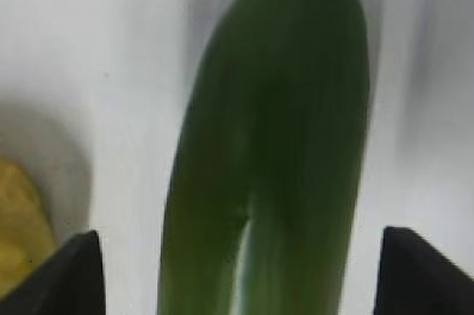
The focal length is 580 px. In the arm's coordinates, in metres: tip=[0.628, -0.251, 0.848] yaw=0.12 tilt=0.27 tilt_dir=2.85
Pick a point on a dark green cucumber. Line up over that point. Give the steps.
Dark green cucumber: at (267, 168)
Going straight down, the gripper lands at: (244, 256)
Error right in the image ≈ 0.003 m
Error up in the image ≈ 0.019 m
Image right, in the arm's axes = (cos(yaw), sin(yaw)) = (cos(0.12), sin(0.12)) = (0.993, 0.120)
Image up, in the arm's axes = (-sin(yaw), cos(yaw)) = (-0.120, 0.993)
Move = error right * image right + error up * image up = 0.003 * (0.993, 0.120) + 0.019 * (-0.120, 0.993) = (0.001, 0.019) m
New position = tip + move = (0.628, -0.251) + (0.001, 0.019) = (0.629, -0.232) m
Distance to move = sqrt(0.001^2 + 0.019^2) = 0.019 m
Lined up already (within 0.02 m)? 0.019 < 0.02, so yes
